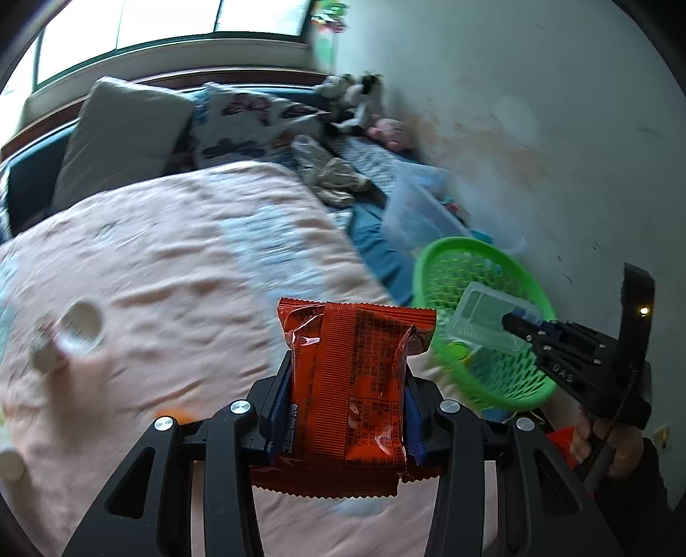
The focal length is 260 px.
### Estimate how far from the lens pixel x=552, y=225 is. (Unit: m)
0.675 m.

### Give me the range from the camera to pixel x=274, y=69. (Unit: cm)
105.3 cm.

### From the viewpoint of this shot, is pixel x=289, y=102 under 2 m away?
Yes.

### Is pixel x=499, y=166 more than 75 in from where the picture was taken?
No.

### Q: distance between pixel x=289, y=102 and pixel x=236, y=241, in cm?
98.7 cm.

